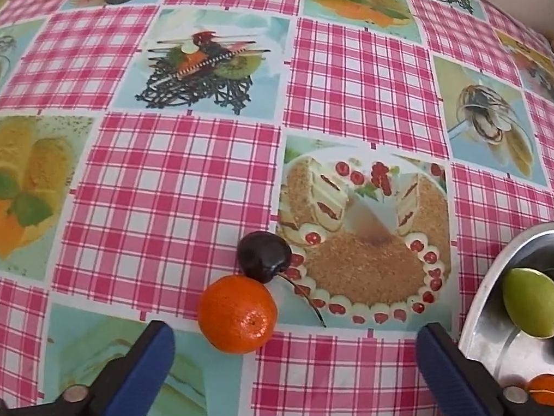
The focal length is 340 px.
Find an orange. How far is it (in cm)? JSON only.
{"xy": [236, 308], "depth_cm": 13.8}
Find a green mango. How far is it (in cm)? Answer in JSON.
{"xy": [533, 298], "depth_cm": 16.3}
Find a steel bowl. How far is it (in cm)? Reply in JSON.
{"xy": [515, 357], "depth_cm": 18.0}
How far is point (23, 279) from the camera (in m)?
0.150
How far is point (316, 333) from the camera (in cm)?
16.9
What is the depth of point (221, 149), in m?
0.194
